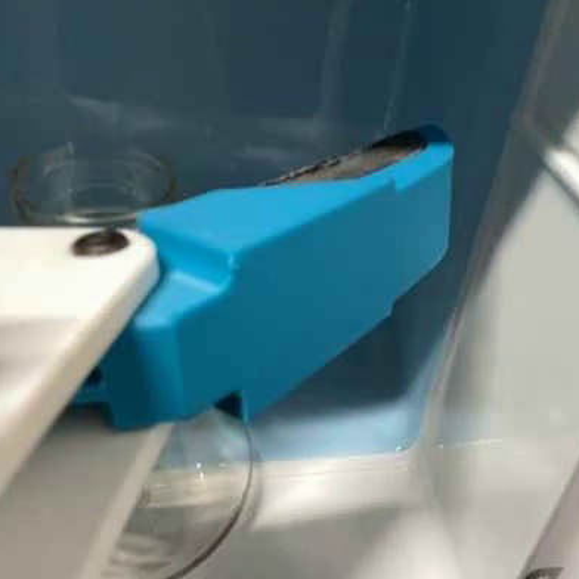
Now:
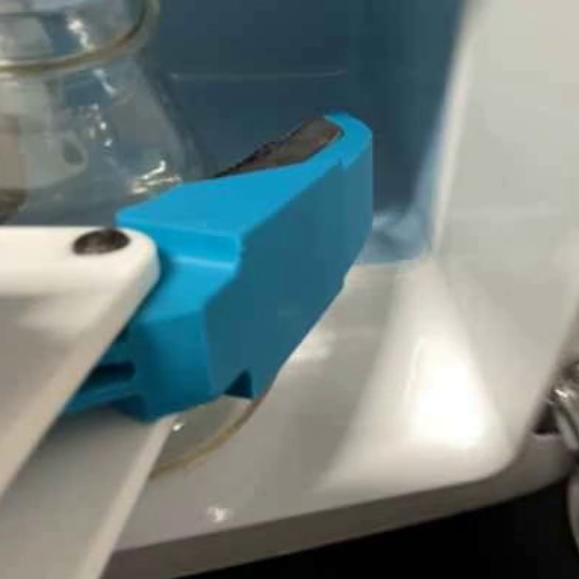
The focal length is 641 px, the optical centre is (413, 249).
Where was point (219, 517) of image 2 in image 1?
out of view
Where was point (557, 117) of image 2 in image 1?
[528, 390]
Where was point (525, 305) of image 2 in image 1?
[497, 519]
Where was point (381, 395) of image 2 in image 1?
out of view
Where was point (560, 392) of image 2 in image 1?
out of view
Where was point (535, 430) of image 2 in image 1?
out of view
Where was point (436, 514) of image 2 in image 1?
out of view
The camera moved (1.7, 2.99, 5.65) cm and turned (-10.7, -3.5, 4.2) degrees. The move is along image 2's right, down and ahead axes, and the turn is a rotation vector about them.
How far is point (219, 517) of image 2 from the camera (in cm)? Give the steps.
Same point in image 1: out of view, so can't triangulate
Depth ~ 16.9 cm
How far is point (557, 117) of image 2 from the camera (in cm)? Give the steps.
Same point in image 1: (528, 390)
Lens distortion: small
With the camera's turn undone = (528, 390) rotated by (10.7, 3.5, -4.2) degrees = (572, 259)
Parallax in y = 259 - 117 = 142 px
Pixels from centre = 259 - 249 = 10 px
Depth = (focal length * move down - pixels from centre * move ahead) / parallax = (641 * 2.99 - 10 * 5.65) / 142 = (1916.59 - 56.5) / 142 = 1860.09 / 142 = 13.1 cm
